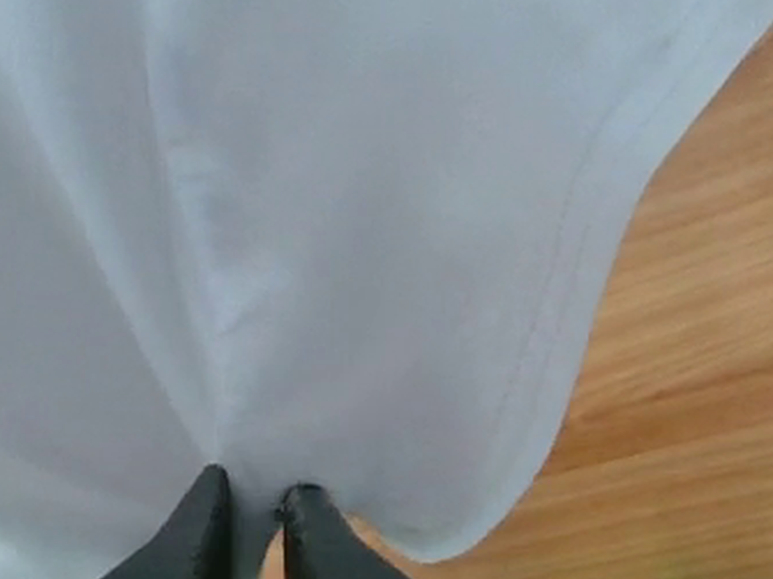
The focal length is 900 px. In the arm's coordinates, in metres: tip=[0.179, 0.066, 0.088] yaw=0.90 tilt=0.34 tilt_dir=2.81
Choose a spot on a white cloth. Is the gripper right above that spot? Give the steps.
White cloth: at (10, 169)
Where the gripper would land: (266, 438)
Error right in the picture ~ -0.060 m
Error up in the picture ~ 0.031 m
Picture right, in the arm's axes = (cos(yaw), sin(yaw)) = (cos(0.90), sin(0.90)) = (0.622, 0.783)
Picture up, in the arm's axes = (-sin(yaw), cos(yaw)) = (-0.783, 0.622)
Move = error right * picture right + error up * picture up = -0.060 * (0.622, 0.783) + 0.031 * (-0.783, 0.622) = (-0.062, -0.028) m
New position = tip + move = (0.179, 0.066) + (-0.062, -0.028) = (0.117, 0.038) m
Distance to move = sqrt((-0.062)**2 + (-0.028)**2) = 0.068 m
Lined up (within 0.02 m)? 0.068 >= 0.02, so no
